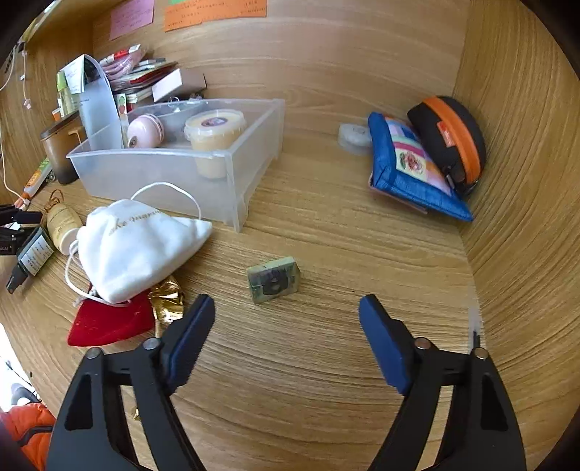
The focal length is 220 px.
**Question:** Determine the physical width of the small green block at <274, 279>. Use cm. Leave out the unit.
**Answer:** 3.7

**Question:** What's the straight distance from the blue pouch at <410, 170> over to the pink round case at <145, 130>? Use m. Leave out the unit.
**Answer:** 0.349

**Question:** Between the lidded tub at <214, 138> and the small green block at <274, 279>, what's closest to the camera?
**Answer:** small green block

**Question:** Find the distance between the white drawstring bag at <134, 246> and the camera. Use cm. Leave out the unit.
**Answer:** 12.2

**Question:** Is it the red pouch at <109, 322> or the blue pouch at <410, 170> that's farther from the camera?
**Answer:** blue pouch

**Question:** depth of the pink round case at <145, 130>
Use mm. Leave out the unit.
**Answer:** 253

